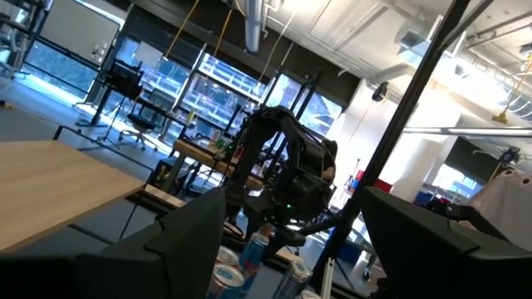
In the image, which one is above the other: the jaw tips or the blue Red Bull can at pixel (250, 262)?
In the image, the jaw tips are above the blue Red Bull can at pixel (250, 262).
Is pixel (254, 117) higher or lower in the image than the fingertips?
Pixel (254, 117) is higher in the image.
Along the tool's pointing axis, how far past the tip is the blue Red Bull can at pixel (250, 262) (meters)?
Looks like 0.292 m.
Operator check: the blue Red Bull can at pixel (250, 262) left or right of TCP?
The blue Red Bull can at pixel (250, 262)? left.
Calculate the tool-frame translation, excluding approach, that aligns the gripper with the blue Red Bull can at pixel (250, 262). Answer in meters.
Move the gripper 0.044 m left and 0.299 m down.
